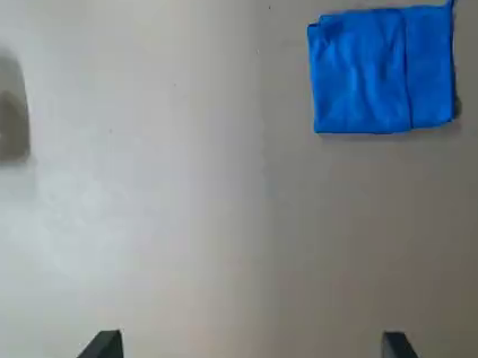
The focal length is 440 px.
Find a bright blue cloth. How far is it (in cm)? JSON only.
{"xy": [382, 62], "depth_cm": 53.0}
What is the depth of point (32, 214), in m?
0.626
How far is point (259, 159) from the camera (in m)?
0.577
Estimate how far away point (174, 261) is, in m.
0.616
